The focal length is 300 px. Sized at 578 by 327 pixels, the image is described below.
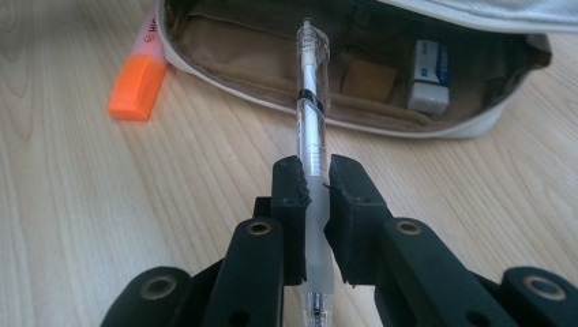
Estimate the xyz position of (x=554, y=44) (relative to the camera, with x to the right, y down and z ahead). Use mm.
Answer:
(167, -75, 185)

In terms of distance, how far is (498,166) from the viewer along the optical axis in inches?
5.99

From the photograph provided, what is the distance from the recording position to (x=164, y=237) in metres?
0.150

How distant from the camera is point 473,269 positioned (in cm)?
13.2

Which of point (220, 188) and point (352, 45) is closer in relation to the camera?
point (220, 188)

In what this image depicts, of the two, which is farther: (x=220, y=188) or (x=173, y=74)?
(x=173, y=74)

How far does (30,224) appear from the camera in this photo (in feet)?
0.523

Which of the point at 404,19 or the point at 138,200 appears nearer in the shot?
the point at 138,200

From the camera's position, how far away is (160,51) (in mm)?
199

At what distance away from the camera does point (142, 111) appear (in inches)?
7.06

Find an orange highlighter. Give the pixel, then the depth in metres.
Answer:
[139,85], 0.182 metres

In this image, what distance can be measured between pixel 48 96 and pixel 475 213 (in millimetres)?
270

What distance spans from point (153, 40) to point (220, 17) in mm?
48

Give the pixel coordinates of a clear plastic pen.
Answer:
[312,123]

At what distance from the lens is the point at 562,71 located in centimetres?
17.5

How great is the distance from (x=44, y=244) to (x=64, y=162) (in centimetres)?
4.8

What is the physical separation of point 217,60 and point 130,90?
5.7 cm

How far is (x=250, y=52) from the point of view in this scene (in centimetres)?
19.5

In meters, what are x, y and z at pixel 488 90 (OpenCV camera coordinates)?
(0.113, -0.041, 0.166)
